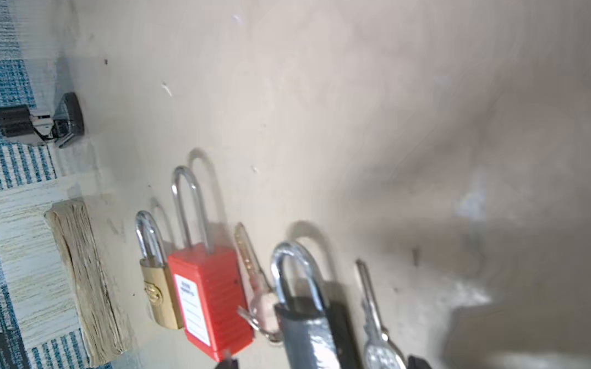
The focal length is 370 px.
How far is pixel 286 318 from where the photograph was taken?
0.134 metres

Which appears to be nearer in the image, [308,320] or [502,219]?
[502,219]

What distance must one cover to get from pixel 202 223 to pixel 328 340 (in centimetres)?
10.4

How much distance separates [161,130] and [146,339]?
25.2cm

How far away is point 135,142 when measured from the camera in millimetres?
266

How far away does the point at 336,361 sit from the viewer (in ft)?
0.397

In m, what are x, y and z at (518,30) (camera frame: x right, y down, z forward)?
(0.042, -0.027, 0.066)

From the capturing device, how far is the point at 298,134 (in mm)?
124

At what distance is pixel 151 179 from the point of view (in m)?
0.255

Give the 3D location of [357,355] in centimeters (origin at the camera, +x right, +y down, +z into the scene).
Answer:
(2.2, 5.5, 12.8)

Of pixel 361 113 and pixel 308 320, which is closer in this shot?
pixel 361 113

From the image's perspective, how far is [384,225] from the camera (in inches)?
4.07

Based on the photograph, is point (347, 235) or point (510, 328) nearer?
point (510, 328)

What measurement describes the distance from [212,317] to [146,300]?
0.205m

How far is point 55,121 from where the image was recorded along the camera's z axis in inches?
16.86

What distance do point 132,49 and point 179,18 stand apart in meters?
0.070

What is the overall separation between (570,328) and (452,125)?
45mm

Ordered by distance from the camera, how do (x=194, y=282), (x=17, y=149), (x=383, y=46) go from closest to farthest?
(x=383, y=46) → (x=194, y=282) → (x=17, y=149)

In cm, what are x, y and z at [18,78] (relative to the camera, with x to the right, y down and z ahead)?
(-49.1, -17.8, 69.6)

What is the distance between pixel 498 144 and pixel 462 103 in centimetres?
1.1

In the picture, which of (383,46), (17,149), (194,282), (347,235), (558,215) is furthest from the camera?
(17,149)

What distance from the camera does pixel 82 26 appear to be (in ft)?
0.984

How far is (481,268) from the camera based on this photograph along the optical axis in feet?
0.273
